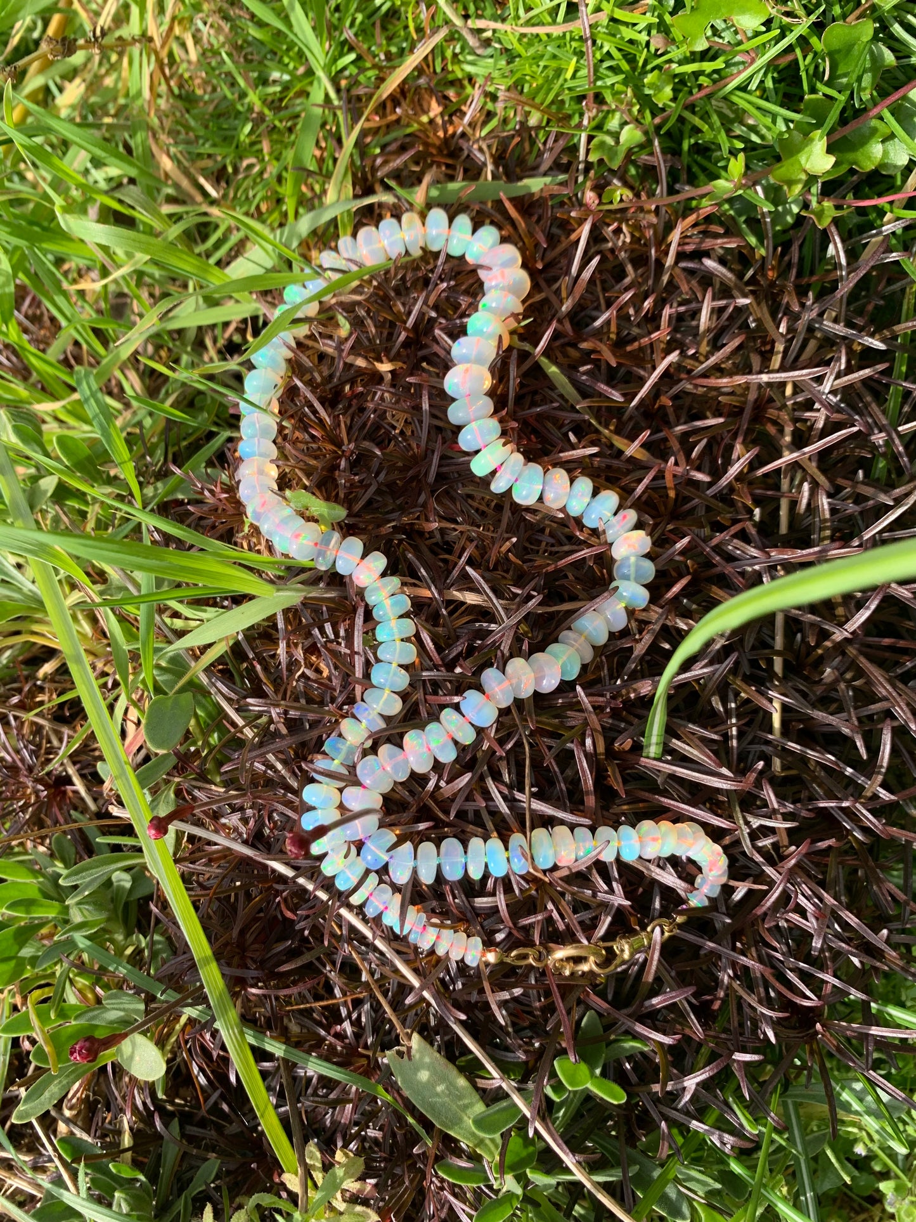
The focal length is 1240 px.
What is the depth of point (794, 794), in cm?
22.3
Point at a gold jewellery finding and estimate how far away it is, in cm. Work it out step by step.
Location: (586, 952)
Opposite edges: (483, 962), (684, 920)
Apparent size = √((684 − 483)² + (962 − 920)²) = 205 px
Real size ≈ 3.5 cm
Depth = focal length × real size / apparent size = 1240 × 3.5 / 205 = 21.2 cm
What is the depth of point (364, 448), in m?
0.23
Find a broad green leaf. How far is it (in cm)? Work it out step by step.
Location: (441, 1094)
Opposite edges: (396, 1050), (496, 1155)
Apparent size = √((496 − 396)² + (1155 − 1050)²) = 145 px
Real size ≈ 2.5 cm
Depth = focal length × real size / apparent size = 1240 × 2.5 / 145 = 21.4 cm
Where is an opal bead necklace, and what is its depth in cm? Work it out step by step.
Location: (395, 623)
Opposite edges: (400, 220), (486, 954)
Apparent size = √((486 − 400)² + (954 − 220)²) = 739 px
Real size ≈ 13.1 cm
Depth = focal length × real size / apparent size = 1240 × 13.1 / 739 = 22.0 cm
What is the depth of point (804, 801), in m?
0.22
